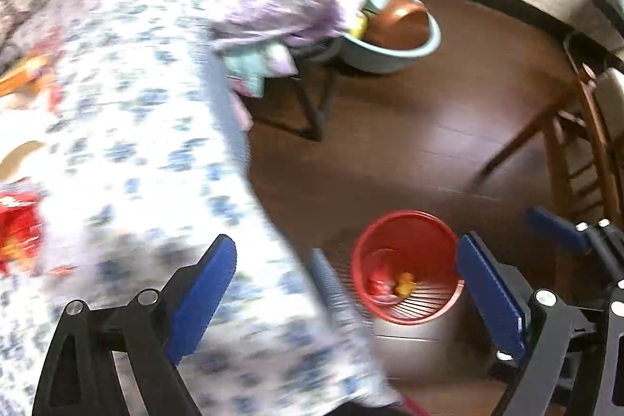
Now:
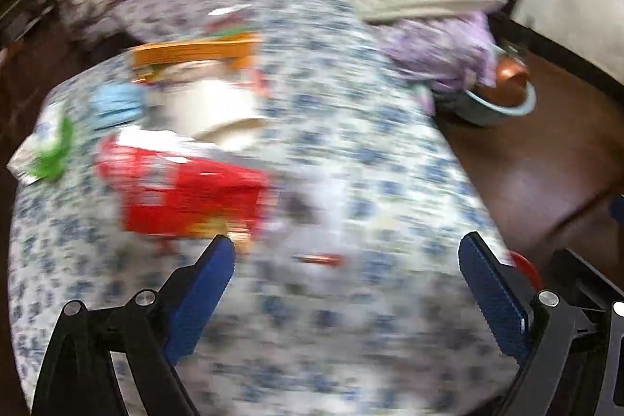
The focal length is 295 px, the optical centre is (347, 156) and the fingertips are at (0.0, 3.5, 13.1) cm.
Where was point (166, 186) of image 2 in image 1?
out of view
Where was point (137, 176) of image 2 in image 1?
out of view
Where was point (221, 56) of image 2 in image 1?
[12, 88]
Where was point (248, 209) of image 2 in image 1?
[26, 229]
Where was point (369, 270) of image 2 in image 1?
[101, 279]
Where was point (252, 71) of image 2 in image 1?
[49, 89]
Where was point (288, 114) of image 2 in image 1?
[70, 124]
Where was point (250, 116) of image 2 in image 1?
[29, 139]
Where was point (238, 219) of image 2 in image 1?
[23, 239]
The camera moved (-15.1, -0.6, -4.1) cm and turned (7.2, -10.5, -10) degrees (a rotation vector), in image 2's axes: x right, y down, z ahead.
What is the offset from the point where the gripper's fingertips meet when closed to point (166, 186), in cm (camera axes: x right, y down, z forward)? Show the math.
Same point in image 1: out of view, so can't triangulate
Estimated depth ~ 14.7 cm
Right of the camera ~ -10.4 cm
Down from the camera ~ 1.7 cm
From the fingertips = (right, down, depth) - fingertips = (-10.4, 1.7, 14.7) - (0.0, 3.5, 13.1) = (-10.4, -1.8, 1.6) cm
Between the fingers? no
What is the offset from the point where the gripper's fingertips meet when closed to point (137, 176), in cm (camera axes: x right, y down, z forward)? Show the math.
Same point in image 1: out of view, so can't triangulate
Estimated depth ~ 13.5 cm
Right of the camera ~ -11.8 cm
Down from the camera ~ 1.1 cm
From the fingertips = (right, down, depth) - fingertips = (-11.8, 1.1, 13.5) - (0.0, 3.5, 13.1) = (-11.8, -2.4, 0.4) cm
Between the fingers? no
